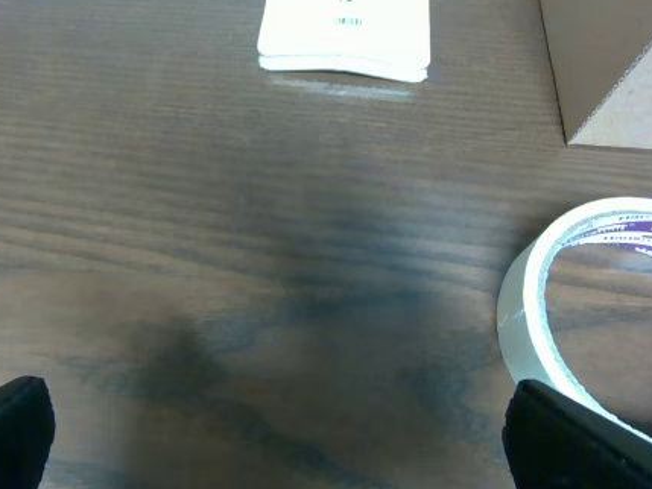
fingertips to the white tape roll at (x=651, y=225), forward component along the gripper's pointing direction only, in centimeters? About 8.7 centimeters
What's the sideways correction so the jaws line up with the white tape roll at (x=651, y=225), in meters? 0.135 meters right
